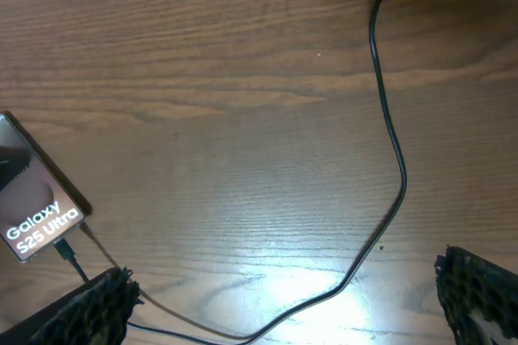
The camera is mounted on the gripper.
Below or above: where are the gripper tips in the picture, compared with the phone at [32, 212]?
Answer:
below
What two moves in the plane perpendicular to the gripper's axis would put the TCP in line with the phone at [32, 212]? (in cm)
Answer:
28.1 centimetres to the left, then 12.0 centimetres down
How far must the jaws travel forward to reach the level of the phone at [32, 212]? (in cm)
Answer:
23.1 centimetres
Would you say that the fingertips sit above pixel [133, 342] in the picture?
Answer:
yes
